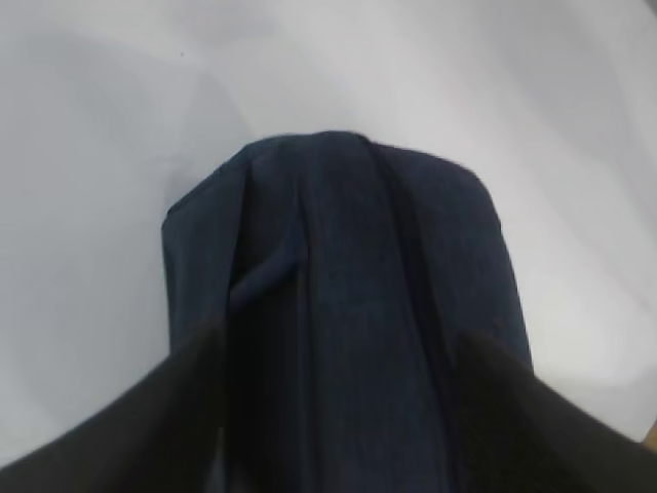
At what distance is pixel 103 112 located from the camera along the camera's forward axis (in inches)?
13.44

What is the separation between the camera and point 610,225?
510mm

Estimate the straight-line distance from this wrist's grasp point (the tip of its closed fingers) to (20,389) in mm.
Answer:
254

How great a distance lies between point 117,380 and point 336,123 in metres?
0.24

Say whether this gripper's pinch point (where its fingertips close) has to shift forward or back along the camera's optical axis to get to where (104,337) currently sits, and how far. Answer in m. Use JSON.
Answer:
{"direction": "forward", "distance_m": 0.193}

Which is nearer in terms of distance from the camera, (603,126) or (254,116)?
(254,116)

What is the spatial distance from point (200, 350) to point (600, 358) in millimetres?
465

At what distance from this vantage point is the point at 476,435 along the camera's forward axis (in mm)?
101

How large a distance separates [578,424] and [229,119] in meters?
0.33

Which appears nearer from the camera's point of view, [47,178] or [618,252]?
[47,178]

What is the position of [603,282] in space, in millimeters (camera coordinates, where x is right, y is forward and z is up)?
(263, 488, -51)

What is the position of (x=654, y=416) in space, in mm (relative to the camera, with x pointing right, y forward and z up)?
(310, 483, -178)

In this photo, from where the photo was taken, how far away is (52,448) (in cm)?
7.1

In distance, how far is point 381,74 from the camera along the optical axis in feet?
1.43

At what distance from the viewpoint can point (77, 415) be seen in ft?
0.98

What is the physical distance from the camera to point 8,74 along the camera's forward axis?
0.32 meters

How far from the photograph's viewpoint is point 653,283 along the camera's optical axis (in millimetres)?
517

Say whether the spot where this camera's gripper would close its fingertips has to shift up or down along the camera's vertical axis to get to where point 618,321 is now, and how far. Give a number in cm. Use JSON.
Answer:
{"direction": "down", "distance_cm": 5.3}

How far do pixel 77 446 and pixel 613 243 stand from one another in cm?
53.8

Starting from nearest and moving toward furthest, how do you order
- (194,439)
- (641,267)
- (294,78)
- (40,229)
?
(194,439) → (40,229) → (294,78) → (641,267)

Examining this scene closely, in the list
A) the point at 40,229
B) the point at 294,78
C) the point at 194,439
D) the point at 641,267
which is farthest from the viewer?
the point at 641,267

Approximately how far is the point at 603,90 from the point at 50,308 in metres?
0.56

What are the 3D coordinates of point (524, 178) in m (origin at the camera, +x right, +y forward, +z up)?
(0.183, 0.476, 0.048)

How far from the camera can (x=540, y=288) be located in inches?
17.99

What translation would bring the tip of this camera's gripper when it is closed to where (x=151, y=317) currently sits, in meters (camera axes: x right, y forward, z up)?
(-0.117, 0.206, -0.021)

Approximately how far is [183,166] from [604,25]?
1.666 feet

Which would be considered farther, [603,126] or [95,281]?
[603,126]
